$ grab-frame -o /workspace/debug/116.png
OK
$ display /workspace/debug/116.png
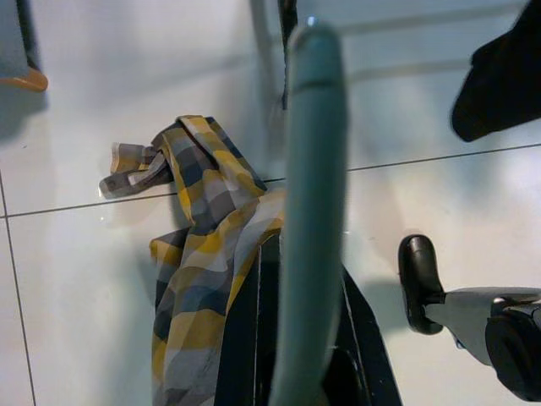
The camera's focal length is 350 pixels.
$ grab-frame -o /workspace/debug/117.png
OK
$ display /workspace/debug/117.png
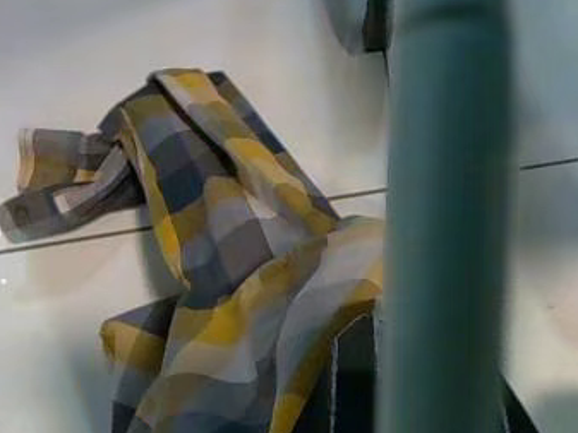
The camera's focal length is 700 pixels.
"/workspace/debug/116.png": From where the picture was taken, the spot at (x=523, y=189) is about 69.9 centimetres away.
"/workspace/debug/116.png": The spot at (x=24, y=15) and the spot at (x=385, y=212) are 80.6 centimetres apart.
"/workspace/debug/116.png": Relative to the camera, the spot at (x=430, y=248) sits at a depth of 67.0 centimetres.
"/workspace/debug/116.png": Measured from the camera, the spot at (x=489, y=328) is 38.6 centimetres away.
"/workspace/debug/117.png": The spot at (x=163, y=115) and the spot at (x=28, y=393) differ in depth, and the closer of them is the spot at (x=163, y=115).
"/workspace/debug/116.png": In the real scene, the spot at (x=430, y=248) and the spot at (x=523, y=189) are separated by 23.7 centimetres, point to point.
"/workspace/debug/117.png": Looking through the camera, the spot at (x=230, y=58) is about 69.2 centimetres away.
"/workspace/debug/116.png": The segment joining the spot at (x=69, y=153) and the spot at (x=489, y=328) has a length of 74.2 centimetres.
